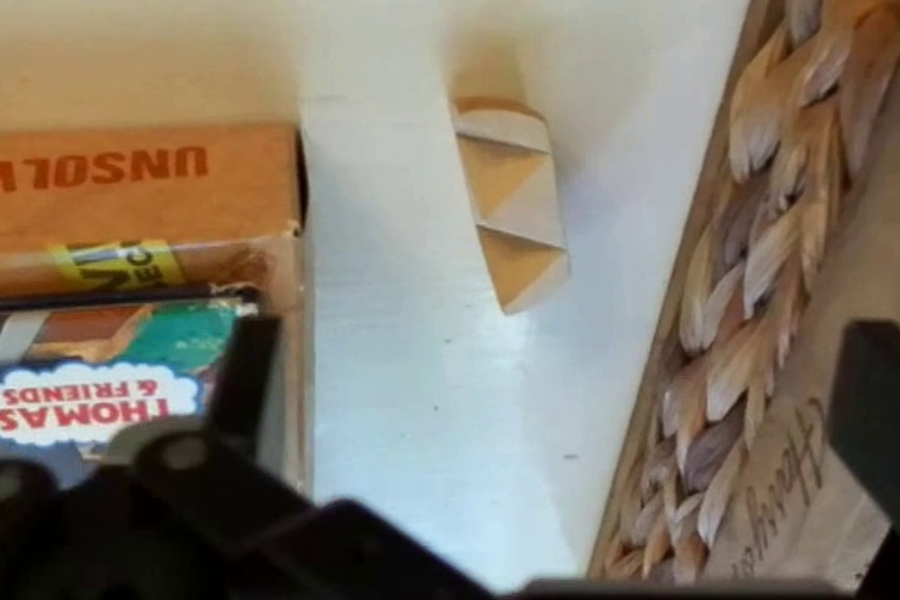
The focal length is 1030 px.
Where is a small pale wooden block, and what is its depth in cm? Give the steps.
Position in the image: (505, 146)
Opposite edges: (473, 209), (555, 191)
Span in the image = √((555 − 473)² + (209 − 191)²) = 84 px
Physical span ≈ 2.3 cm
Depth = focal length × physical span ÷ span in the image = 1030 × 2.3 ÷ 84 = 28.2 cm
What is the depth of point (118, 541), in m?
0.112
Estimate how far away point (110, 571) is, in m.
0.112
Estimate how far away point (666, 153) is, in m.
0.309
